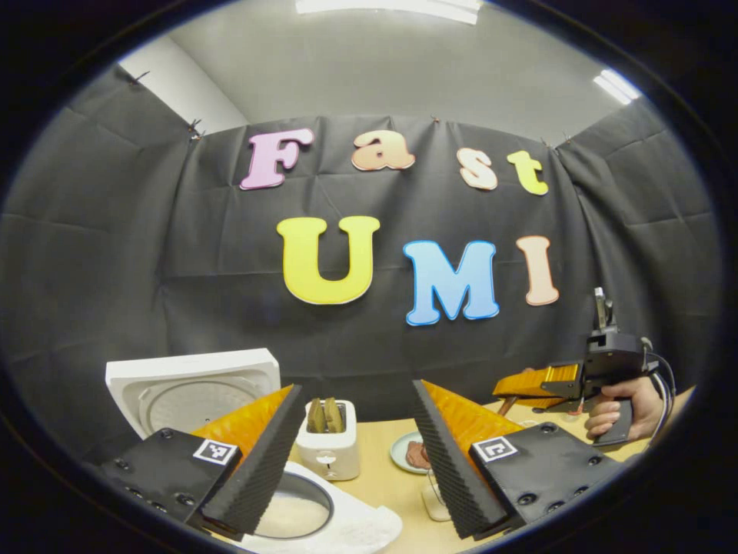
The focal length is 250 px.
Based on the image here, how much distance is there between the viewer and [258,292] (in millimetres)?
792

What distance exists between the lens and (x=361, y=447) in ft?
1.892

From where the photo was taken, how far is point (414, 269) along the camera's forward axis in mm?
852

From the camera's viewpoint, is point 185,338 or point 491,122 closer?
point 185,338

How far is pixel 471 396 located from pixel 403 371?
33.0 cm

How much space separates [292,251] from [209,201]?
0.462m

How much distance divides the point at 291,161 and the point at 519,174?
1028 millimetres

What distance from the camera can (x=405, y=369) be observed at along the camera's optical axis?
2.671 ft

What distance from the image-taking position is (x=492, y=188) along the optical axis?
0.892m

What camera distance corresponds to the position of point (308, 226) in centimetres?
84.2

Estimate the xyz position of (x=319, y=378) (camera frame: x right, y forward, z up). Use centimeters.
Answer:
(-17.0, 77.9, -40.2)

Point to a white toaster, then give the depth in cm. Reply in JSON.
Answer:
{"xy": [329, 450], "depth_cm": 39.1}

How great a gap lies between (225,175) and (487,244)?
1.123 m

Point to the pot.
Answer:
(293, 514)

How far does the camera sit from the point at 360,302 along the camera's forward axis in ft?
2.729

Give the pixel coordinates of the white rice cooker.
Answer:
(322, 523)

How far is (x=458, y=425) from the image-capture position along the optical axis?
0.089 m

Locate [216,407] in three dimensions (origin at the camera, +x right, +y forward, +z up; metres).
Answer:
(-0.223, 0.263, -0.219)

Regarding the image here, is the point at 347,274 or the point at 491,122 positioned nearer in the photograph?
the point at 347,274
